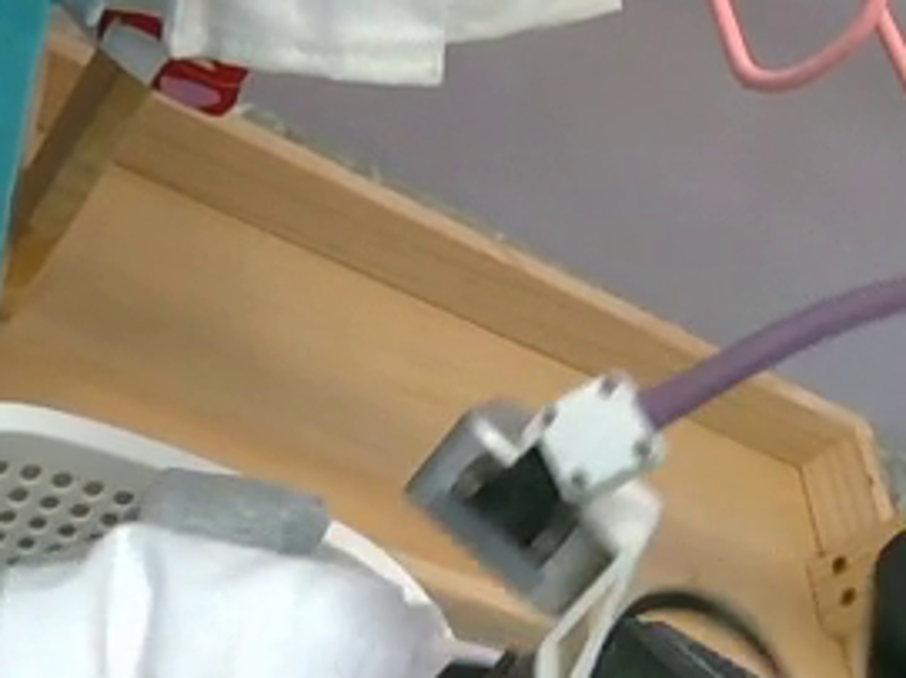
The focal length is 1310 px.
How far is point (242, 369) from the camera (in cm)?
62.6
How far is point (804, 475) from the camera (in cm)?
84.0
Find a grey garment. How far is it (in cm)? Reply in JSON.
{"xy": [242, 512], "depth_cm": 41.8}
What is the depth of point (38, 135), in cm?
56.5
